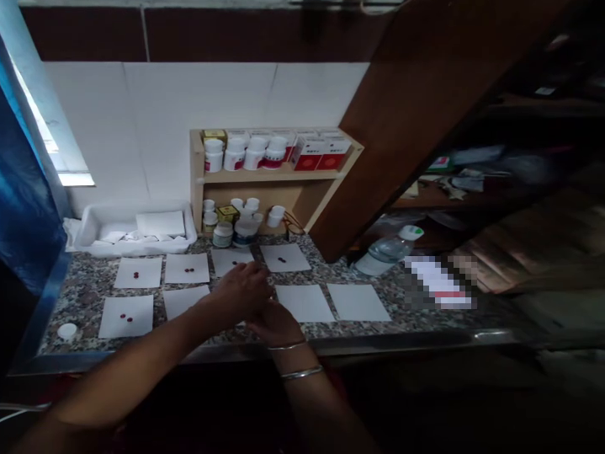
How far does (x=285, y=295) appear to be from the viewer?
1.865 feet

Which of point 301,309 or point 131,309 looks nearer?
point 131,309

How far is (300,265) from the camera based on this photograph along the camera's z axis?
2.148 ft

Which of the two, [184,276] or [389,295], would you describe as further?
[389,295]

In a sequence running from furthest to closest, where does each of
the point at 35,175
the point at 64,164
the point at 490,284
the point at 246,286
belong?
the point at 490,284 > the point at 64,164 > the point at 35,175 > the point at 246,286

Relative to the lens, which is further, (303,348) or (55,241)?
(55,241)

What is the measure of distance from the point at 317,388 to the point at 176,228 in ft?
1.568

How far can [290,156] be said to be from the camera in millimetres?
565

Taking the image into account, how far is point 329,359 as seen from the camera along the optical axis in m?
0.753

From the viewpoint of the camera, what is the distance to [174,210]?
63.2cm

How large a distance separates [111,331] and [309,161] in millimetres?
560

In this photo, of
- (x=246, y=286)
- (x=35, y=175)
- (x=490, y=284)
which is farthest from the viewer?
(x=490, y=284)

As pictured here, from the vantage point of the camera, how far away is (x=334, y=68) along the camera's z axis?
20.65 inches

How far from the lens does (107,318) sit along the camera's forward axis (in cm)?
39.7

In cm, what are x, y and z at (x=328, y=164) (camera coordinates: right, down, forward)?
(4.2, -15.8, 57.9)

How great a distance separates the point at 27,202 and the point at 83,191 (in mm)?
132

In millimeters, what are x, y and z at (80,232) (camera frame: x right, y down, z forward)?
(-469, 10, 464)

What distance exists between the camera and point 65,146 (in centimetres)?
47.8

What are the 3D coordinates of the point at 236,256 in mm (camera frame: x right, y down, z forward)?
(-146, 90, 619)

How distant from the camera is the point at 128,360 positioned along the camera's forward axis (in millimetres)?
223

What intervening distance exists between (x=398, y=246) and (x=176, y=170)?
50.1cm

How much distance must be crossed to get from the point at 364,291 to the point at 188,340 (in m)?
0.448

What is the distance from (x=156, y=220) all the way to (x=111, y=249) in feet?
0.480
